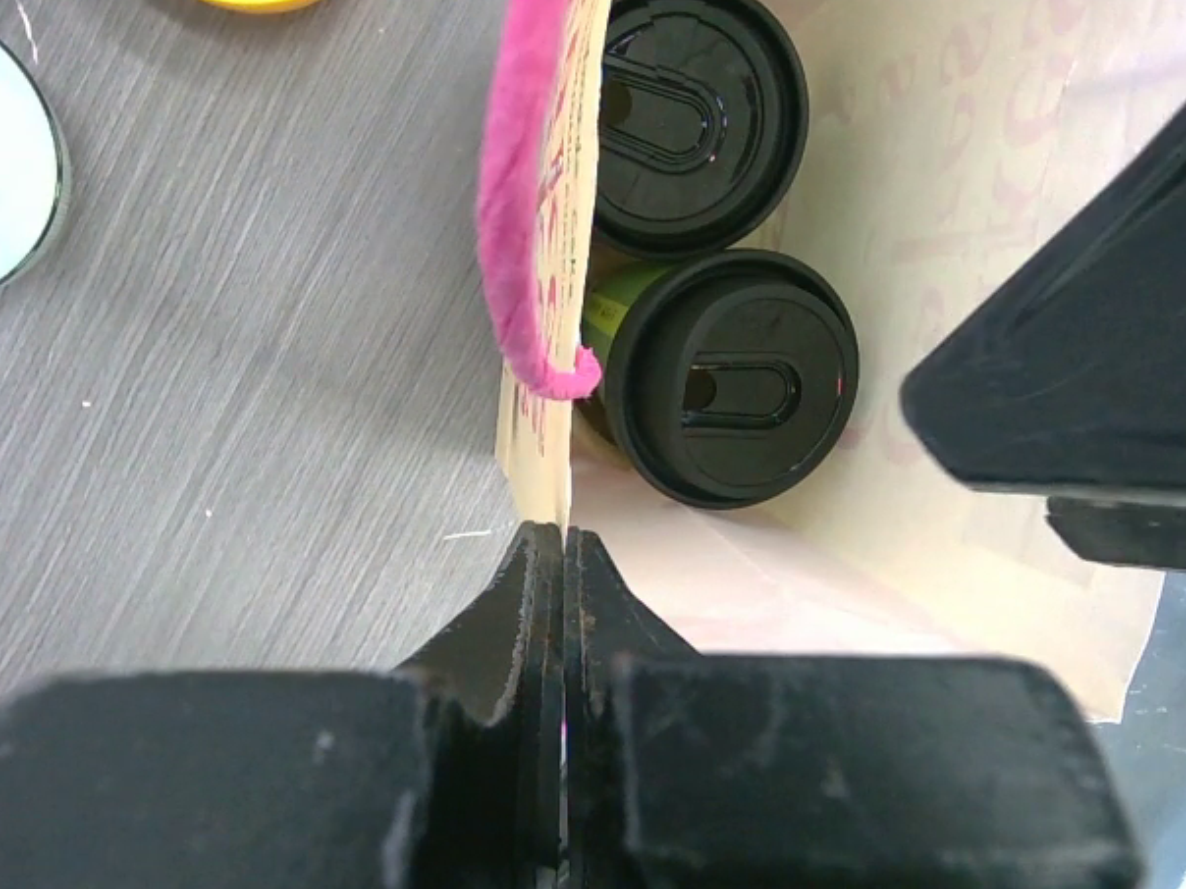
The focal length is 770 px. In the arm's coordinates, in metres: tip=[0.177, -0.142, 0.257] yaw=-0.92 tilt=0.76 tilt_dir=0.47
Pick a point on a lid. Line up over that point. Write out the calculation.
Lid: at (729, 393)
Going straight down, the gripper lands at: (480, 418)
Offset right in the picture ~ 0.068 m
Offset up in the picture ~ 0.022 m
Picture right, in the arm's axes = (cos(yaw), sin(yaw)) = (cos(-0.92), sin(-0.92)) = (0.606, -0.796)
Picture up, in the arm's axes = (-sin(yaw), cos(yaw)) = (0.796, 0.606)
Move = offset right * picture right + offset up * picture up = 0.068 * (0.606, -0.796) + 0.022 * (0.796, 0.606) = (0.059, -0.041) m
New position = tip + move = (0.177, -0.142) + (0.059, -0.041) = (0.236, -0.183) m
Distance to move = sqrt(0.059**2 + (-0.041)**2) = 0.072 m
Lined up already (within 0.02 m)? 0.072 >= 0.02, so no
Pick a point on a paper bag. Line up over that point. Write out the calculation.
Paper bag: at (978, 112)
Going straight down, the gripper lands at: (480, 418)
Offset right in the picture ~ 0.127 m
Offset up in the picture ~ 0.102 m
Picture right, in the arm's axes = (cos(yaw), sin(yaw)) = (cos(-0.92), sin(-0.92)) = (0.606, -0.796)
Picture up, in the arm's axes = (-sin(yaw), cos(yaw)) = (0.796, 0.606)
Move = offset right * picture right + offset up * picture up = 0.127 * (0.606, -0.796) + 0.102 * (0.796, 0.606) = (0.158, -0.039) m
New position = tip + move = (0.177, -0.142) + (0.158, -0.039) = (0.335, -0.181) m
Distance to move = sqrt(0.158**2 + (-0.039)**2) = 0.163 m
Lined up already (within 0.02 m)? 0.163 >= 0.02, so no
